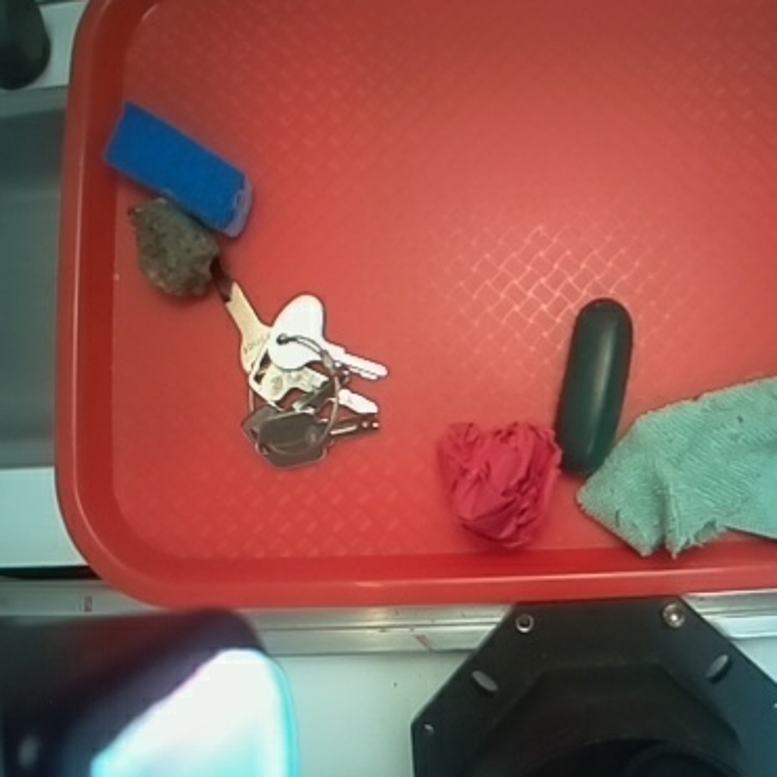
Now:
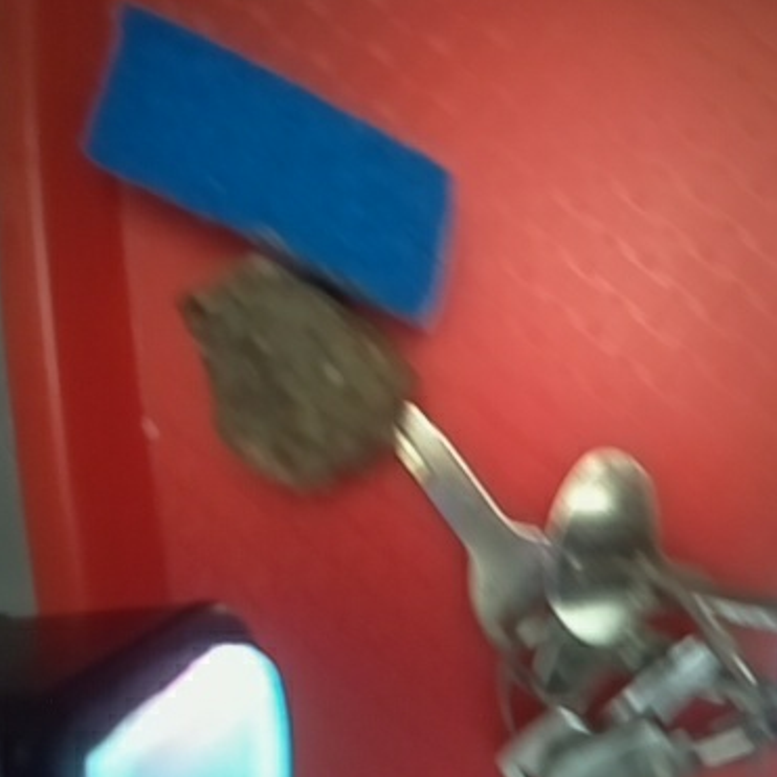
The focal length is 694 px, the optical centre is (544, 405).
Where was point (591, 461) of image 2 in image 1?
[296, 299]
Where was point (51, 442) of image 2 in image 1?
[73, 268]
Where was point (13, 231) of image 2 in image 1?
[71, 185]
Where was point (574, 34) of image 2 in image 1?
[314, 120]
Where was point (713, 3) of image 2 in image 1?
[376, 108]
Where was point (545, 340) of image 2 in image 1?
[286, 247]
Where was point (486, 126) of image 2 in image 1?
[272, 157]
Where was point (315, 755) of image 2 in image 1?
[164, 423]
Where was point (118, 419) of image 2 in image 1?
[102, 267]
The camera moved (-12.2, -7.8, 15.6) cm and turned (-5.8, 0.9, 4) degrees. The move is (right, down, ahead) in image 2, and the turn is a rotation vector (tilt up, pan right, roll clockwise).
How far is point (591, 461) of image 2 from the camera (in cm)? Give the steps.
Same point in image 1: (296, 299)
Lens distortion: small
Corrected for the turn = (296, 299) rotated by (5.8, -0.9, -4) degrees = (269, 244)
Shift in x = 269 - 591 = -322 px
Pixels from centre = 269 - 544 = -275 px
Depth = (focal length * move right - pixels from centre * move ahead) / shift = (694 * (-12.2) - (-275) * 15.6) / (-322) = (-8466.8 - (-4290)) / (-322) = -4176.8 / (-322) = 13.0 cm
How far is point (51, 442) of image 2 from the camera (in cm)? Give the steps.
Same point in image 1: (73, 268)
Lens distortion: too large to triangulate
Estimated depth: about 11.3 cm
